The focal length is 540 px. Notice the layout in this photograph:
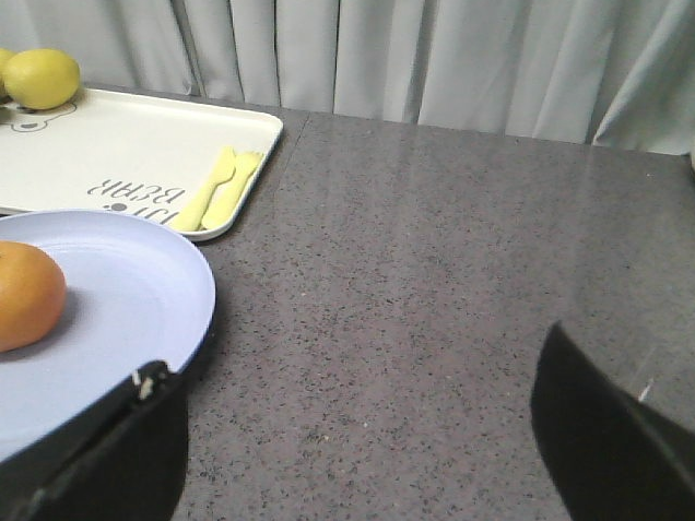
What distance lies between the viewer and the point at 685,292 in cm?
46.6

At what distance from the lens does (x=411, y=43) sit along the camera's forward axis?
0.640 m

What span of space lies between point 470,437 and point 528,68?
0.491 metres

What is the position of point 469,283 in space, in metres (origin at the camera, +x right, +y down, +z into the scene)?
(0.102, 0.019, 0.450)

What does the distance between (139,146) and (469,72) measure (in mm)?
397

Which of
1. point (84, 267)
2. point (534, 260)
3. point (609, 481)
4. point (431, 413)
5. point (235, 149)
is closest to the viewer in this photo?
point (609, 481)

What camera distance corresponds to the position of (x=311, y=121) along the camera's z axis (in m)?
0.681

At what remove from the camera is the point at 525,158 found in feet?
2.126

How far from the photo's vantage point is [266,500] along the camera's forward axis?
0.290 m

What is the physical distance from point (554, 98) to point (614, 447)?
0.656 metres

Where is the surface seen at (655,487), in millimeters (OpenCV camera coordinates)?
(41, 31, 74)

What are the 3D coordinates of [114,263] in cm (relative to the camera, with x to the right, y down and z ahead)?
(-18.1, 0.2, 41.9)

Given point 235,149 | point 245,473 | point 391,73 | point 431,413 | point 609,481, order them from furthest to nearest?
point 391,73
point 235,149
point 431,413
point 245,473
point 609,481

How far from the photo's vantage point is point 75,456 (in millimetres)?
78

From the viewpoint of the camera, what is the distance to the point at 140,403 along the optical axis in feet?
0.314

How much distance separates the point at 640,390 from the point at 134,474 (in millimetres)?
370

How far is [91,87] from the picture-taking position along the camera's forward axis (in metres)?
0.705

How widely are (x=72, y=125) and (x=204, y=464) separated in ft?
1.526

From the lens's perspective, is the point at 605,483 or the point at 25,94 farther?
the point at 25,94

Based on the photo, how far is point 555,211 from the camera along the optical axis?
0.555m

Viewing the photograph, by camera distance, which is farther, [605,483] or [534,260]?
[534,260]

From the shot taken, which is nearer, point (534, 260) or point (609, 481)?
point (609, 481)

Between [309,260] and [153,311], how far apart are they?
5.21 inches
